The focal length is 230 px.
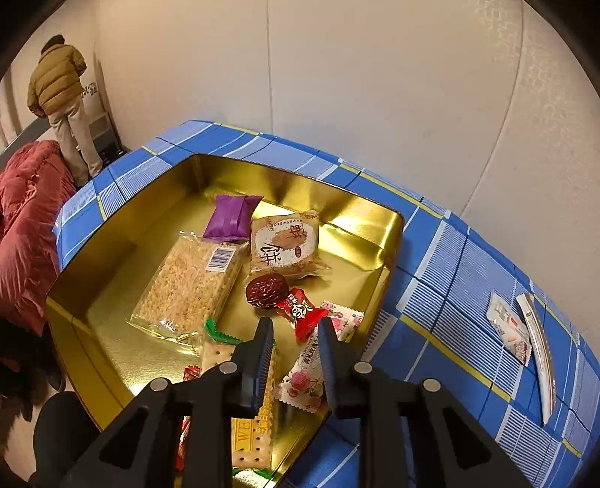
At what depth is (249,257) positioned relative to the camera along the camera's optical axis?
0.217m

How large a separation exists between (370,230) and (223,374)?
0.195m

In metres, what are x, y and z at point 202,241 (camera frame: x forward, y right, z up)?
(0.207, -0.088, 0.019)

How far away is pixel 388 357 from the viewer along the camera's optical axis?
16.4 centimetres

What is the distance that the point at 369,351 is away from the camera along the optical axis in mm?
168

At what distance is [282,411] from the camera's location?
140 mm

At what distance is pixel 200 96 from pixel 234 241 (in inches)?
21.83

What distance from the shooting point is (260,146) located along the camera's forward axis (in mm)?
370

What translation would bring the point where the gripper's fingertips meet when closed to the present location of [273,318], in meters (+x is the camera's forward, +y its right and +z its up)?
(0.056, -0.019, -0.010)

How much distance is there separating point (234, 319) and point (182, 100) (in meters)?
0.733

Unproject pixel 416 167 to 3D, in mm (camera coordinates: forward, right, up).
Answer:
(292, 183, 142)

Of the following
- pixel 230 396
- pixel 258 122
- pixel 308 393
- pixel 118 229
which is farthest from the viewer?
pixel 258 122

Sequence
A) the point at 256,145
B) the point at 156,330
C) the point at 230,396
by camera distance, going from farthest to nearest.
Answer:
the point at 256,145
the point at 156,330
the point at 230,396

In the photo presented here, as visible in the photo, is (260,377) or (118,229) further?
(118,229)

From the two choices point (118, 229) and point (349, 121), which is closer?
point (118, 229)

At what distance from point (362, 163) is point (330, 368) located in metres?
0.354

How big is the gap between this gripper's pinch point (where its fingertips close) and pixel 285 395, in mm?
54

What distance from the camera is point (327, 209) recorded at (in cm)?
23.7

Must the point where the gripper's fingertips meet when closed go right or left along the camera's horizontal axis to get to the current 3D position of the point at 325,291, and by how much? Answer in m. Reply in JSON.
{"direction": "right", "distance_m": 0.025}

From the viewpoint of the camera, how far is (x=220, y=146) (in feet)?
1.263

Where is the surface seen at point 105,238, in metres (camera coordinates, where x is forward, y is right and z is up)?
(0.201, -0.223, 0.027)

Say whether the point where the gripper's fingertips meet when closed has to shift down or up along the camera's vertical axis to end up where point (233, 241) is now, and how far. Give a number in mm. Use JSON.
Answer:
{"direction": "up", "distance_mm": 55}

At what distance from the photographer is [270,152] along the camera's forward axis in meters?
0.354

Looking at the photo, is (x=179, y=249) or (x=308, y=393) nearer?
(x=308, y=393)

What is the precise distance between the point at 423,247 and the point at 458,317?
8.9 centimetres

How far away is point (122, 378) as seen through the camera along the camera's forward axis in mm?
150

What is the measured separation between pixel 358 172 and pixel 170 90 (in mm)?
729
